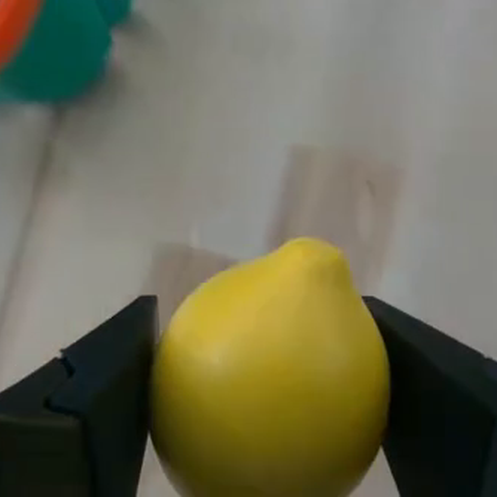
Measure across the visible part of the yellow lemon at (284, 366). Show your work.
Real size ≈ 4.0 cm
Edge pixels: (154, 366), (389, 366)
Size in pixels = 389 - 154 = 235 px
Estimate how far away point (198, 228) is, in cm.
19.5
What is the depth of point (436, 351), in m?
0.077
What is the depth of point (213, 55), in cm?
20.7
